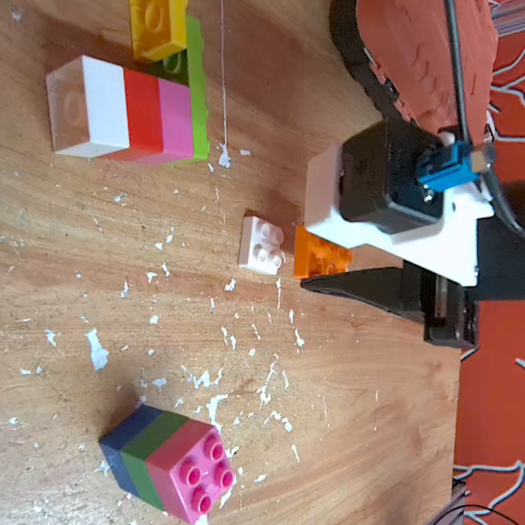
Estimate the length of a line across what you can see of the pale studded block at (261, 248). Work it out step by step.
Actual span ≈ 3.4 cm
Opposite edges: (258, 271), (266, 220)
Span in the image = √((266 - 258)² + (271 - 220)²) = 52 px
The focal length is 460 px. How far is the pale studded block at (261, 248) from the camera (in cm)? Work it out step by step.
Distance from the camera = focal length · actual span / span in the image = 460 · 3.4 / 52 = 30.1 cm
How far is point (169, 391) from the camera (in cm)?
27.2
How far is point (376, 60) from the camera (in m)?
0.377
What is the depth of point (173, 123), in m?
0.223
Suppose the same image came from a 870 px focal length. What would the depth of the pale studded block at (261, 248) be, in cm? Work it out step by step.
Distance from the camera = focal length · actual span / span in the image = 870 · 3.4 / 52 = 56.9 cm
